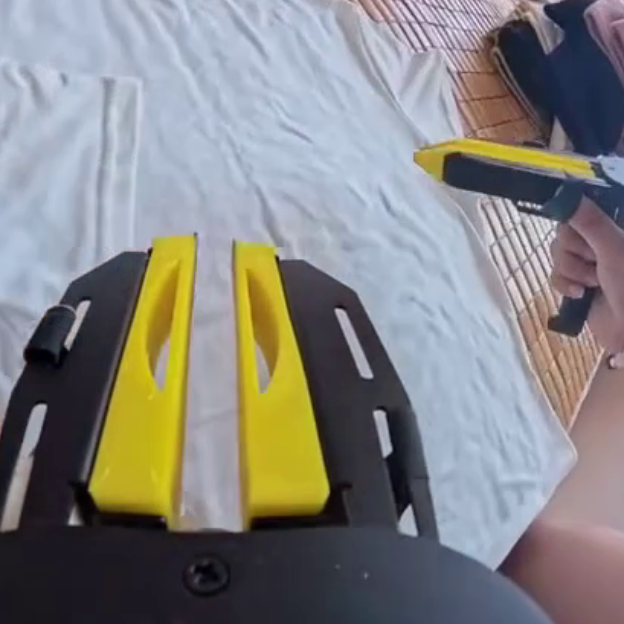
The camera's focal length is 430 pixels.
Measured from the camera, the surface at (206, 281) is 22.8cm away.
The surface at (562, 469) is more remote from the camera than the surface at (287, 218) by 15.1cm.
The depth of the surface at (443, 48) is 46.1cm.
The camera sees the surface at (168, 17) at a depth of 23.6cm.
Checking the surface at (168, 83) against the surface at (408, 185), the one with less depth is the surface at (168, 83).
As the crow flies, the surface at (408, 185) to the surface at (562, 469) is 34.2cm.
